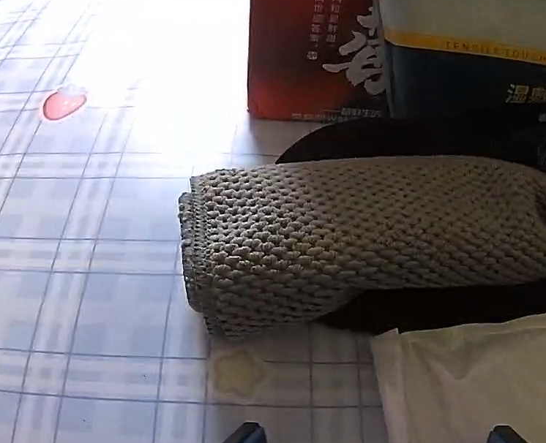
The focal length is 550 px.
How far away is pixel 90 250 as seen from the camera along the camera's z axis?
0.21 metres

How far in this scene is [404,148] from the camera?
0.683 ft

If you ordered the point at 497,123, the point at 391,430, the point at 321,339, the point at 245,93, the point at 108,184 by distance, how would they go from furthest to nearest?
the point at 245,93, the point at 108,184, the point at 497,123, the point at 321,339, the point at 391,430

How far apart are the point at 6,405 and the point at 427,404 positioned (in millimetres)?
147

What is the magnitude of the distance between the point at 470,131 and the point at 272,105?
9.4cm

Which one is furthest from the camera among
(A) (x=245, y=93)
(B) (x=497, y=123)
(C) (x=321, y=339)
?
(A) (x=245, y=93)

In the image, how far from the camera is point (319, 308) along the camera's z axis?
0.17 m

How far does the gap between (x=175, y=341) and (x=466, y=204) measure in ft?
0.36

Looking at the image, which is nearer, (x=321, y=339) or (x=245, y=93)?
(x=321, y=339)

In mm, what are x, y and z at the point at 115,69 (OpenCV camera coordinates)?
(-91, -87, 294)

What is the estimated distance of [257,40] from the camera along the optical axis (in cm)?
23.0

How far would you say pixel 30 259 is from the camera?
20.8 cm

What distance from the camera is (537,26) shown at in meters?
0.18

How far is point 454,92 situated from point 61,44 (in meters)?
0.24

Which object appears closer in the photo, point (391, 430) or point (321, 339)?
point (391, 430)

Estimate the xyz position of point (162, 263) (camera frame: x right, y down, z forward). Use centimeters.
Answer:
(-4.3, 1.5, 20.7)

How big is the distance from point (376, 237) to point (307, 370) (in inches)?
2.02

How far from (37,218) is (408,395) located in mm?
168

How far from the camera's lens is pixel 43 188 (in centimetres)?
23.4

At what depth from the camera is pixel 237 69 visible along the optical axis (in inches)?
11.50

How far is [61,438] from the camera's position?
161 millimetres

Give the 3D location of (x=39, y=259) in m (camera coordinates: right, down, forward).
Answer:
(-0.095, 0.012, 0.208)

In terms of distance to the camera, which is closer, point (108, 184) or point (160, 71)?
point (108, 184)
